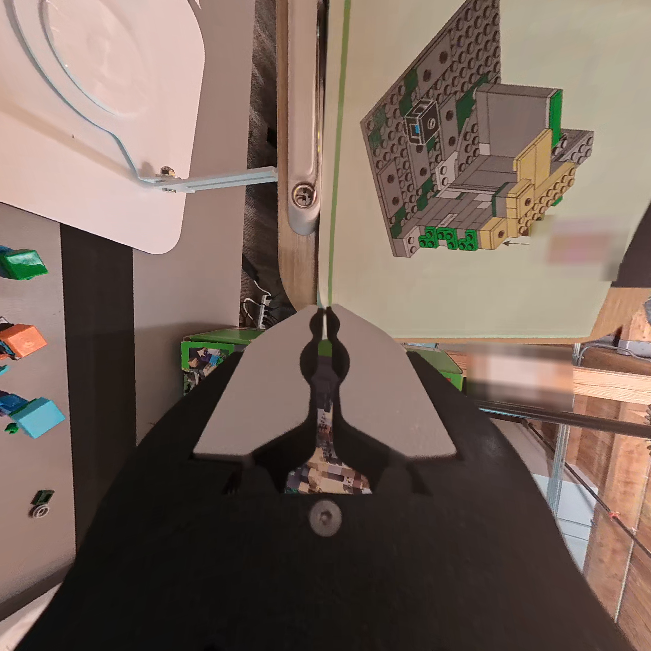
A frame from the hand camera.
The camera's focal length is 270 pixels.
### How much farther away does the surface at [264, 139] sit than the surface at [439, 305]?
1411 millimetres

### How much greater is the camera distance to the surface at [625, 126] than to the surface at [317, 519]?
84 millimetres

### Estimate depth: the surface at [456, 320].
160 millimetres

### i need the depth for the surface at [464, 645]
37 millimetres

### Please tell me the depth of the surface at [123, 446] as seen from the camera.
235 millimetres

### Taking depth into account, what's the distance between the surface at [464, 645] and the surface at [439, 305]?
139 millimetres

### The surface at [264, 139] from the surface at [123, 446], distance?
1781 millimetres

